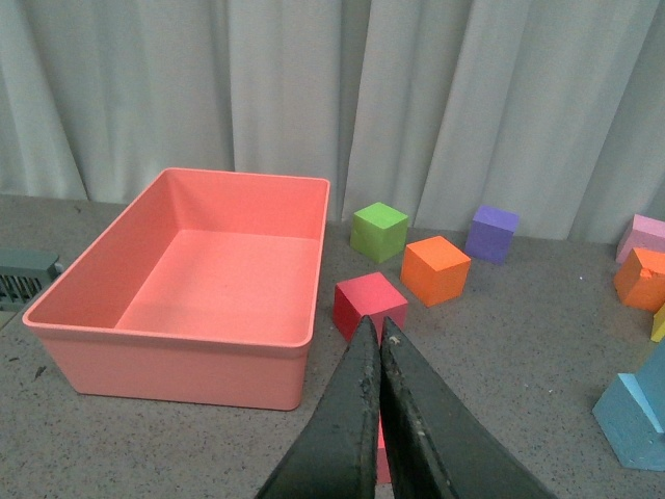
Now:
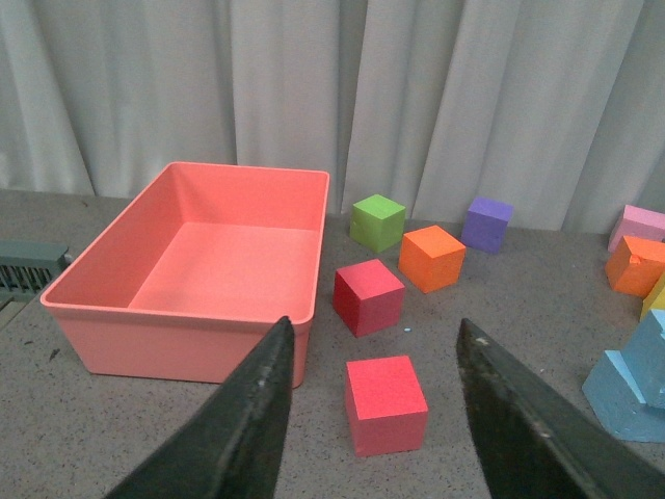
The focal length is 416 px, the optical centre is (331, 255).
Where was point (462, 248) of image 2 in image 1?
[467, 261]
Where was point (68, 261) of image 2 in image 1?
[57, 271]
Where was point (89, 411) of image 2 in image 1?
[75, 435]
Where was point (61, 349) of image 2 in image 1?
[48, 367]
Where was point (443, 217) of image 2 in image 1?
[446, 226]
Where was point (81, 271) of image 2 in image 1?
[68, 287]
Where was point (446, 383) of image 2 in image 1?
hidden
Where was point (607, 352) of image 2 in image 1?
[620, 376]
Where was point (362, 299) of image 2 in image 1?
[363, 316]
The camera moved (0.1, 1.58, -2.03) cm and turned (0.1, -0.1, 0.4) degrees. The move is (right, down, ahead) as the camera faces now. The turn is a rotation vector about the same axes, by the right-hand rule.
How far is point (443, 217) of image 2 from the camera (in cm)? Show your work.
In image 1: (446, 226)
Lens distortion: small
Without the rotation = (446, 226) rotated by (-0.1, 0.1, -0.4) degrees = (447, 226)
Parallax in y = 226 - 217 = 9 px, too small to triangulate
Estimated depth ≈ 72.1 cm
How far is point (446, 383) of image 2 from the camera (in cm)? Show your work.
In image 1: hidden, so can't triangulate
Estimated depth ≈ 43.4 cm
